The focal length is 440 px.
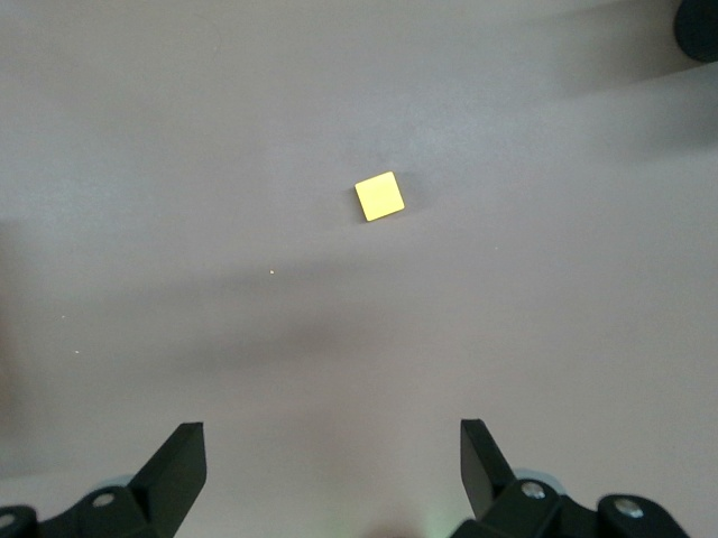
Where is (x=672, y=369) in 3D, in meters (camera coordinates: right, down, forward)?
(0.445, 0.141, 0.615)

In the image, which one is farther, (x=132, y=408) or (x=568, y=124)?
(x=132, y=408)

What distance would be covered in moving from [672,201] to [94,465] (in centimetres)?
91.7

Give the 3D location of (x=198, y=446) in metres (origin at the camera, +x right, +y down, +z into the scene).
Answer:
(-0.056, 0.060, 0.146)

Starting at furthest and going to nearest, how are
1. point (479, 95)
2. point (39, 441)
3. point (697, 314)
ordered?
point (39, 441) > point (697, 314) > point (479, 95)

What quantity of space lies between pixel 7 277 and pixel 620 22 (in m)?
0.886

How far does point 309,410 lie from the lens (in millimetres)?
637

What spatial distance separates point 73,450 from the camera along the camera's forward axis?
25.84 inches

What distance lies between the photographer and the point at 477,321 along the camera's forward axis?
0.608 metres

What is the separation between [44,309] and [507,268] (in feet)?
2.158

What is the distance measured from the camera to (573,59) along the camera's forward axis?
543mm

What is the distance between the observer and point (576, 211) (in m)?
0.577

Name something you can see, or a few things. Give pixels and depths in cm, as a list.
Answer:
- block (380, 195): 53.2 cm

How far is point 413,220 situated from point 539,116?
209 mm

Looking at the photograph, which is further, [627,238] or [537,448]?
[537,448]

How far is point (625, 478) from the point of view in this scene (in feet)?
2.122

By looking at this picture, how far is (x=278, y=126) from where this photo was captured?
0.565m

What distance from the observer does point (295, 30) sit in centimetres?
54.3
